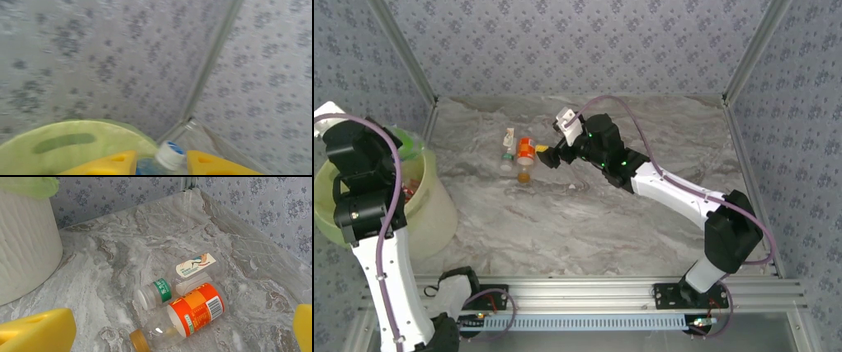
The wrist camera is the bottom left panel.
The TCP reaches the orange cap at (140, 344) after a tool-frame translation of 58 mm left, 202 mm down and 144 mm forward.
